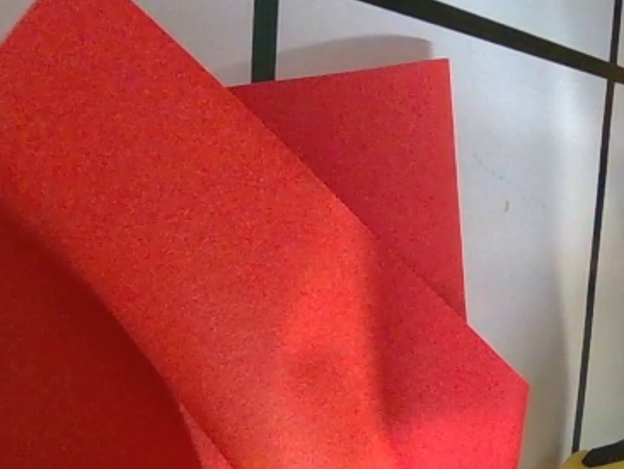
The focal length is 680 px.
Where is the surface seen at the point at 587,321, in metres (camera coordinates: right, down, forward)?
(0.068, 0.022, 0.161)

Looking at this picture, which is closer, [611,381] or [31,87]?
[31,87]

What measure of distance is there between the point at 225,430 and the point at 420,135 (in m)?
0.057

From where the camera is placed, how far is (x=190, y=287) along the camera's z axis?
84 mm

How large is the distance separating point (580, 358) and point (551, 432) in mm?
20

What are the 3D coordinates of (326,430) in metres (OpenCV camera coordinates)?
(0.002, 0.028, 0.096)

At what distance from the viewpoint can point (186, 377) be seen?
86mm

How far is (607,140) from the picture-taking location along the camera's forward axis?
0.158m

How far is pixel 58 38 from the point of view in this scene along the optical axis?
0.075 m

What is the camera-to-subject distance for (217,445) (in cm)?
9.2

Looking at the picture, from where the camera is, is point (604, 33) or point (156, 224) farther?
point (604, 33)

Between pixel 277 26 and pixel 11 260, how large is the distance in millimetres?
46

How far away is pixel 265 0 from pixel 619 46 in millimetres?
103

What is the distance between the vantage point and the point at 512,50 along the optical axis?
0.130 meters

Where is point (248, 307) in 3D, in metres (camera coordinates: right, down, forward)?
(-0.008, 0.010, 0.088)

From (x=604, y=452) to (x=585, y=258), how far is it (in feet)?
0.149

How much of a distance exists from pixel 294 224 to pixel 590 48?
0.314 ft

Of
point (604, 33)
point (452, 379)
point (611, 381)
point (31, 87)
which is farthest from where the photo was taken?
point (611, 381)

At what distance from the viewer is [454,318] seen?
11.2cm

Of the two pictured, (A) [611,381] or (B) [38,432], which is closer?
(B) [38,432]

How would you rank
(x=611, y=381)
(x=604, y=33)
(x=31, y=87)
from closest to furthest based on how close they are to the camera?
(x=31, y=87)
(x=604, y=33)
(x=611, y=381)

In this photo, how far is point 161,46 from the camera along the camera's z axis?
0.081 m

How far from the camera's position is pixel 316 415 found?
95mm
